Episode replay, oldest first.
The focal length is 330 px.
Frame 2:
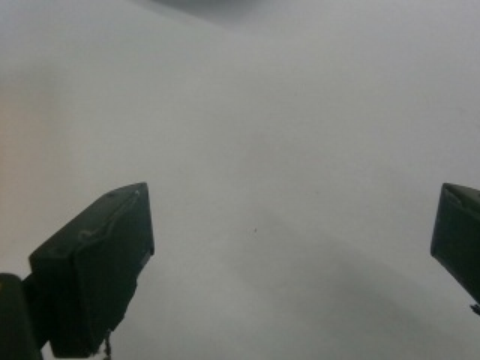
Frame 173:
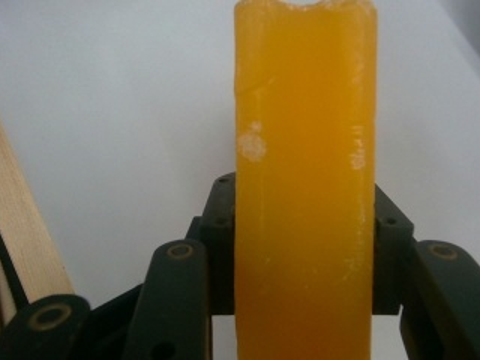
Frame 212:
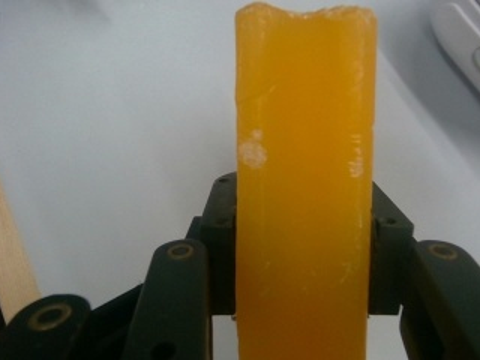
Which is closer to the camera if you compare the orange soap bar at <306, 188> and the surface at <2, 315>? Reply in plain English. It looks like the orange soap bar at <306, 188> is nearer.
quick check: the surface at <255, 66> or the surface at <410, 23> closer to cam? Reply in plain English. Going with the surface at <255, 66>.
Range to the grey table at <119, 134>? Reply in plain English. Depth: 0.199 m.
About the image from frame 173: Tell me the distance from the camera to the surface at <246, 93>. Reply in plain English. About 0.070 m.
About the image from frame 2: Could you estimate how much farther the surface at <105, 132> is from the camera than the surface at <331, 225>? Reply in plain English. I'd say 0.032 m.
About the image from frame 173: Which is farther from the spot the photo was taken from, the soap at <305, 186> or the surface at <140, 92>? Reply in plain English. The more distant is the surface at <140, 92>.
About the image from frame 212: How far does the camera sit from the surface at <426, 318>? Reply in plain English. Depth: 0.062 m.
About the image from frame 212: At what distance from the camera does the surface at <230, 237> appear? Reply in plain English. That's 0.077 m.
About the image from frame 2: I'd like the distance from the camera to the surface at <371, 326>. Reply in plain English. Looks like 0.117 m.
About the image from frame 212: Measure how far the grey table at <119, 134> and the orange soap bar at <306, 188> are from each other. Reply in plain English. Roughly 0.157 m.
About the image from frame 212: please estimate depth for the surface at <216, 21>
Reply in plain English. Maybe 0.213 m.
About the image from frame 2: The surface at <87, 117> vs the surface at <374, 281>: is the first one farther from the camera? yep
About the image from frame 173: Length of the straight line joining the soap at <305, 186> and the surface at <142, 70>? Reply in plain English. Around 0.141 m.
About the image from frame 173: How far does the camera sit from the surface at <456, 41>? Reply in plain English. It's about 0.174 m away.
